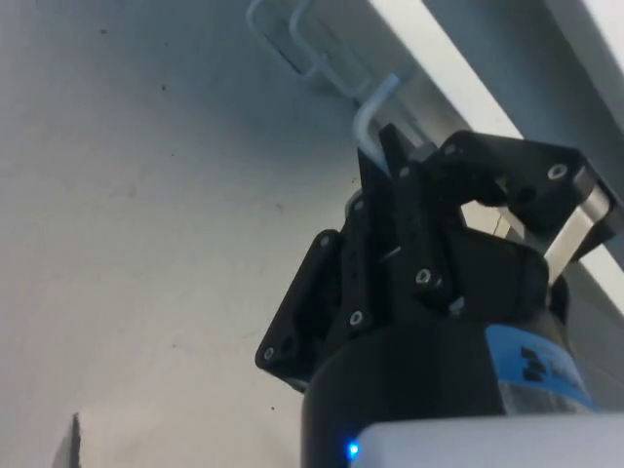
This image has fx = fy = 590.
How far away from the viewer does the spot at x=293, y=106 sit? approximately 20.2 inches
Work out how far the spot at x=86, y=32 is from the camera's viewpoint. approximately 16.9 inches
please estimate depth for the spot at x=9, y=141 approximately 17.3 inches
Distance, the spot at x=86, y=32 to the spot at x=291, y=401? approximately 16.1 inches
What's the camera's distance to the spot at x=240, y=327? approximately 22.8 inches
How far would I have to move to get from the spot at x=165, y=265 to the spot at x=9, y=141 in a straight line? approximately 6.2 inches
